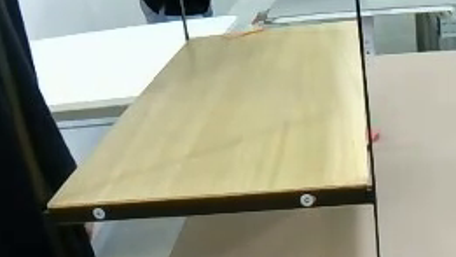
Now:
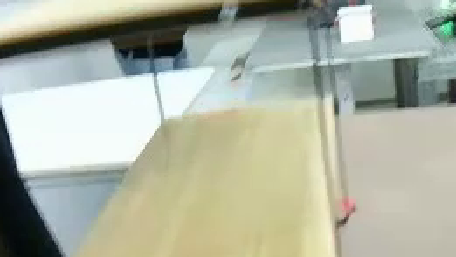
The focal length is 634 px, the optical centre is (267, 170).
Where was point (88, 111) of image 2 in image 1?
[110, 52]
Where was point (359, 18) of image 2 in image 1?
out of view
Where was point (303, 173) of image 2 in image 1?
[330, 76]
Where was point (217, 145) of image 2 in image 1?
[243, 57]
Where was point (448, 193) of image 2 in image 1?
out of view
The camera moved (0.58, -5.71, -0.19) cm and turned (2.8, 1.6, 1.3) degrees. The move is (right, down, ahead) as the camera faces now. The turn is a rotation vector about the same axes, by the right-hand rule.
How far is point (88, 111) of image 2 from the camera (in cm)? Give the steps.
Match in image 1: (110, 52)
Lens distortion: too large to triangulate
Estimated depth ≈ 140.9 cm
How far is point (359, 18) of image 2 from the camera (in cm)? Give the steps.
Match in image 1: out of view, so can't triangulate
Estimated depth ≈ 204.5 cm
